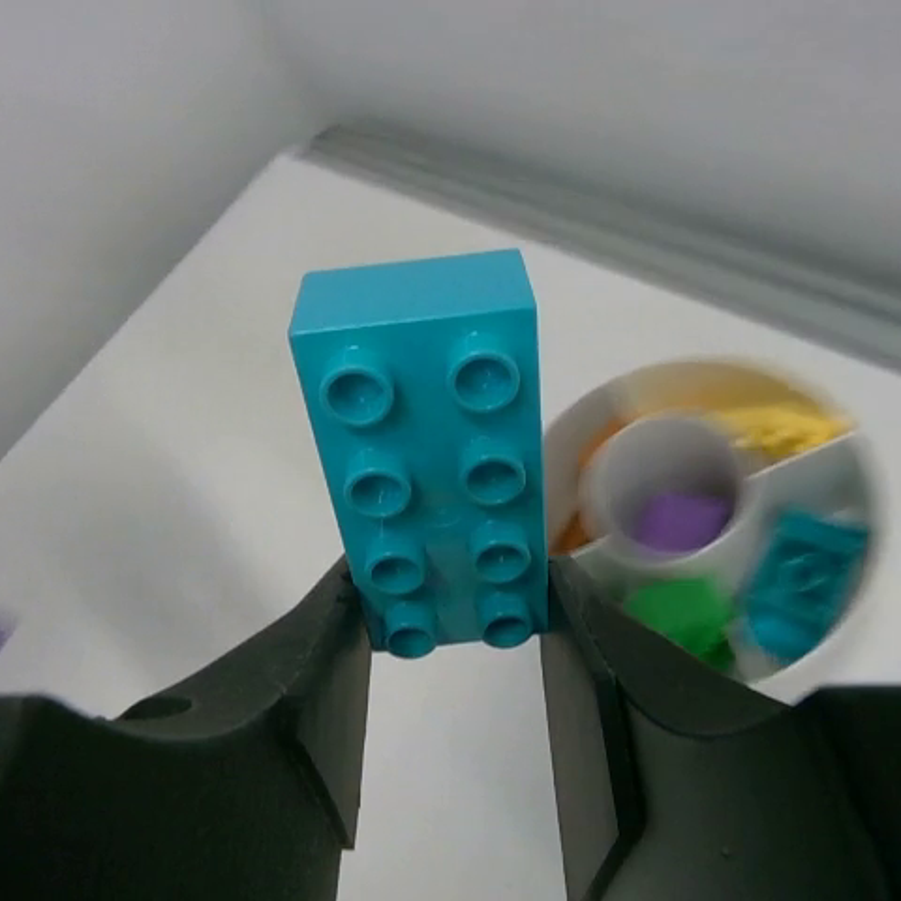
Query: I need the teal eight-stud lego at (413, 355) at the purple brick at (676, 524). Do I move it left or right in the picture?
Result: Right.
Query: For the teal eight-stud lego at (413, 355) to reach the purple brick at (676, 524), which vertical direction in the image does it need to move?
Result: Down.
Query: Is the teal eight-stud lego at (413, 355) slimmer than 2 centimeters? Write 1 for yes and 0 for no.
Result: 0
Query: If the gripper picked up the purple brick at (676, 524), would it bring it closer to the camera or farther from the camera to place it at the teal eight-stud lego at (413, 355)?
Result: Closer.
